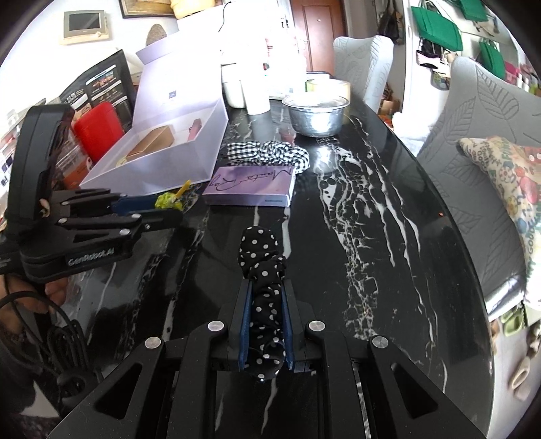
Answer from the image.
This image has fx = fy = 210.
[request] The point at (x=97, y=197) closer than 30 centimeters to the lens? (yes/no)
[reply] yes
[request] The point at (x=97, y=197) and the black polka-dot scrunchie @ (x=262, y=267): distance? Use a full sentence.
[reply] Measured point to point, the point at (x=97, y=197) and the black polka-dot scrunchie @ (x=262, y=267) are 16.7 centimeters apart.
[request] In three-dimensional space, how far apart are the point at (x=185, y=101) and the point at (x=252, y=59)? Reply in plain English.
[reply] Straight-line distance, the point at (x=185, y=101) to the point at (x=252, y=59): 16.2 centimeters.
